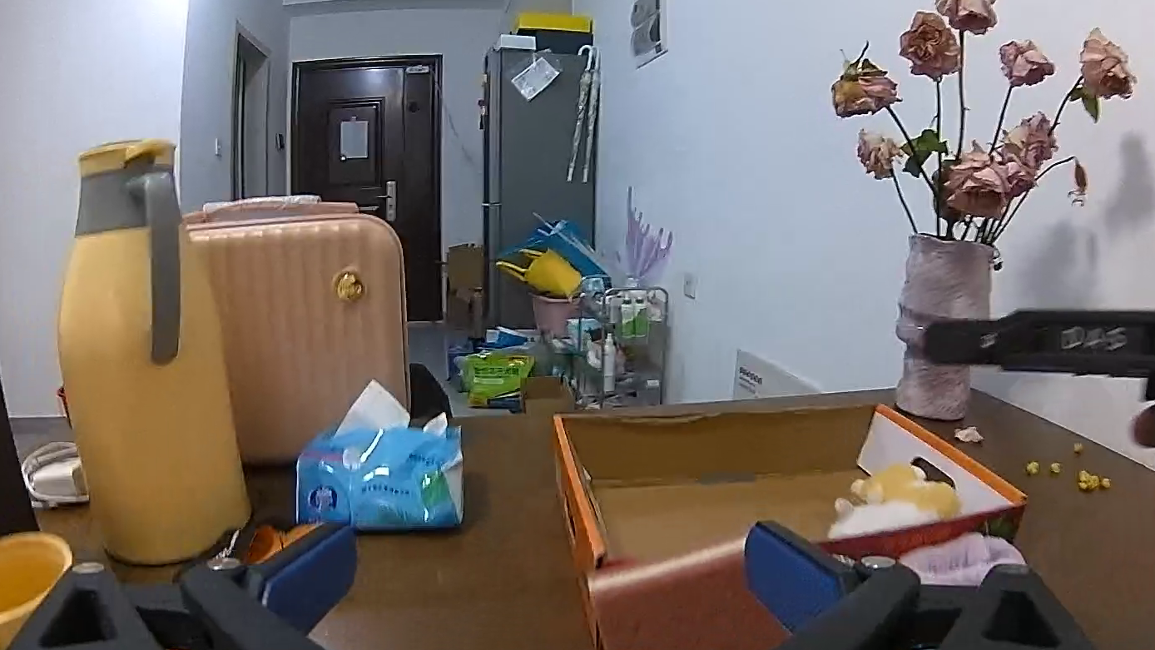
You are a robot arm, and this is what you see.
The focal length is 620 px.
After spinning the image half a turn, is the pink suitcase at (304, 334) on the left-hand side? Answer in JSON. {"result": "no"}
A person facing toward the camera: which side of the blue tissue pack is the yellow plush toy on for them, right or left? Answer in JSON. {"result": "left"}
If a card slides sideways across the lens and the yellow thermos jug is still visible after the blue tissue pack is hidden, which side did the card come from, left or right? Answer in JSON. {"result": "right"}
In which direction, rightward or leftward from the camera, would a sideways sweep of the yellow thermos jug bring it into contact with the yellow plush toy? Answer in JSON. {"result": "rightward"}
